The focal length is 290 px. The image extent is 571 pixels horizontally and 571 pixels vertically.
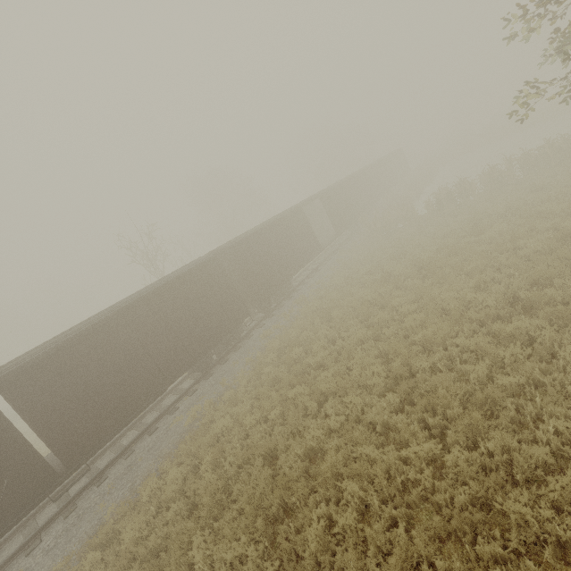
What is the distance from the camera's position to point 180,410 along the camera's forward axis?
1185cm

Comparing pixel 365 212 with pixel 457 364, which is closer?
pixel 457 364

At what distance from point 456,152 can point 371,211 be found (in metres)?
26.1

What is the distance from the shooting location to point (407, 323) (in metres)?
9.54

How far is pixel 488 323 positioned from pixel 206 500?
28.7 ft

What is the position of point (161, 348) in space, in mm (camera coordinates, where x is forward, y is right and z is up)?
(11658, -5076, -2549)

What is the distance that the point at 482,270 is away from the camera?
10813mm

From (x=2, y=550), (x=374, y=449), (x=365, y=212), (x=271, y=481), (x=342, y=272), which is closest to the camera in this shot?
(x=374, y=449)

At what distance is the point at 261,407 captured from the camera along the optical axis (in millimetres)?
9470

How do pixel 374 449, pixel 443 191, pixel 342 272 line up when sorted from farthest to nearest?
pixel 443 191
pixel 342 272
pixel 374 449

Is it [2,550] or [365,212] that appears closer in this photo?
[2,550]

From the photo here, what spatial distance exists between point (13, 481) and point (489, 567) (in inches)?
447

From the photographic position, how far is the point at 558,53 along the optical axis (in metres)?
8.16

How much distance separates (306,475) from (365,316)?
6800 mm

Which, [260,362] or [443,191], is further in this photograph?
[443,191]

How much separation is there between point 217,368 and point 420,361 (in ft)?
31.0

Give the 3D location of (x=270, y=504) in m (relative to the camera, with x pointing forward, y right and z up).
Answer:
(6.43, -0.35, -4.93)

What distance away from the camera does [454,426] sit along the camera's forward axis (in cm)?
568

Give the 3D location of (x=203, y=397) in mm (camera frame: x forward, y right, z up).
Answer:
(12190, -3515, -4763)

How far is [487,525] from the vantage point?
429cm

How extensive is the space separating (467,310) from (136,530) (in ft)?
37.4
